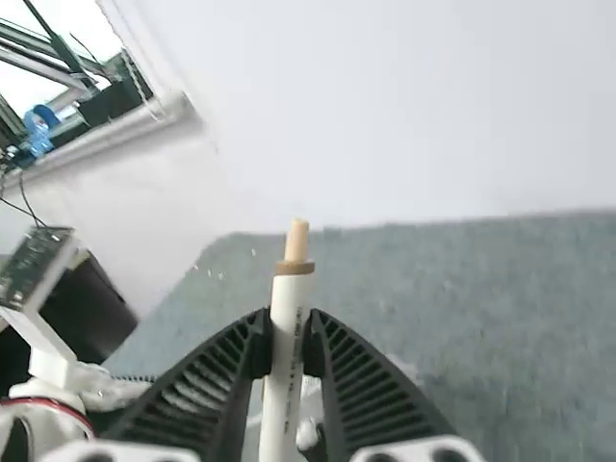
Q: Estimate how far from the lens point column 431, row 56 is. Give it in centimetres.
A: The depth is 45.5 centimetres.
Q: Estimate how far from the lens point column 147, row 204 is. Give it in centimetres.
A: The depth is 97.5 centimetres.
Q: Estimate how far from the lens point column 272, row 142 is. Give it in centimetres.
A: The depth is 65.7 centimetres.
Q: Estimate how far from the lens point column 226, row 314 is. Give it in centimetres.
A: The depth is 59.8 centimetres.
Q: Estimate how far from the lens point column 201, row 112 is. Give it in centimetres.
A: The depth is 69.2 centimetres.
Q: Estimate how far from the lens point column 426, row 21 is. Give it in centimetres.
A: The depth is 43.6 centimetres.
